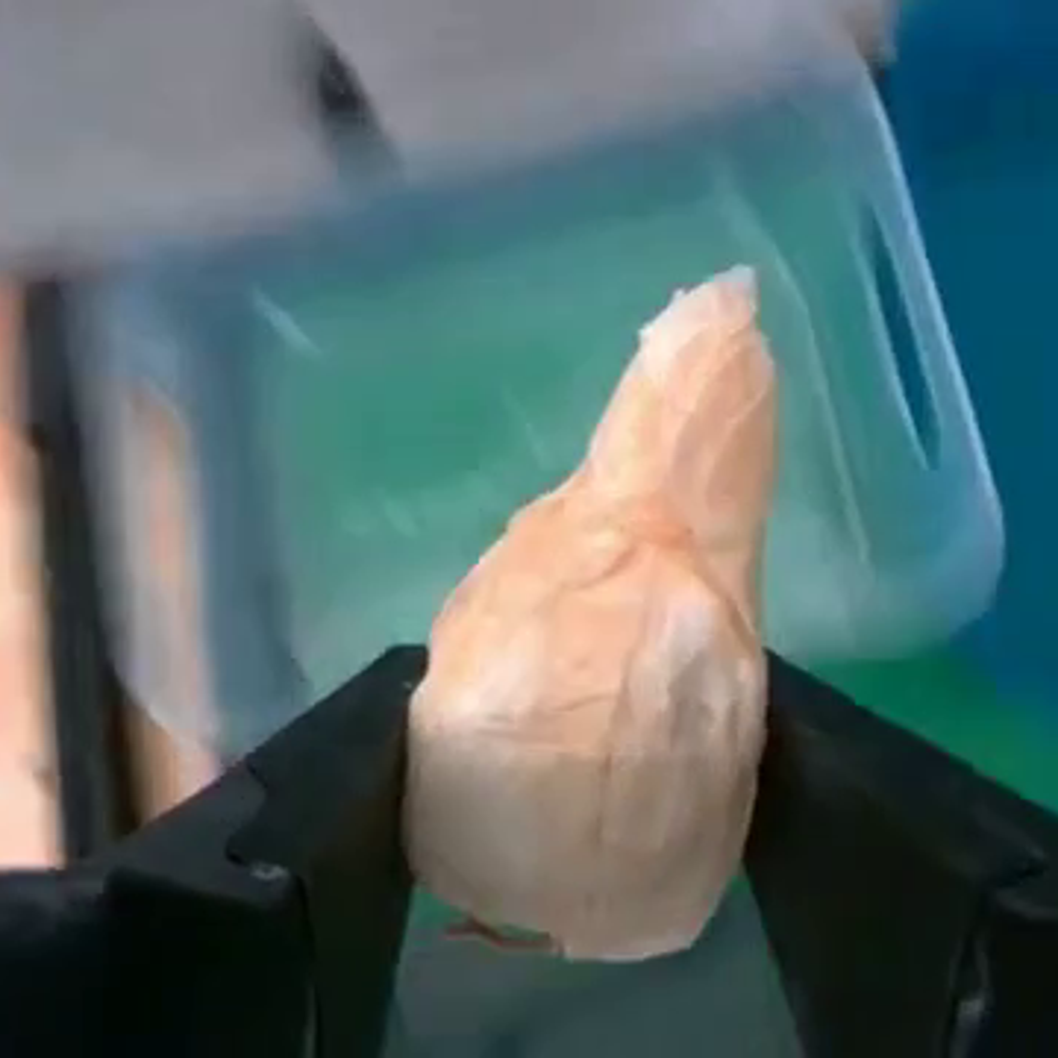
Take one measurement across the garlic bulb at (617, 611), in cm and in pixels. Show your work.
True size ≈ 3.0 cm
Opposite edges: (448, 602), (756, 619)
Size in pixels = √((756 − 448)² + (619 − 602)²) = 308 px
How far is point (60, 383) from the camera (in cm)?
33.3
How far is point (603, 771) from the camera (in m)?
0.083
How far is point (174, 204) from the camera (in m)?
0.334
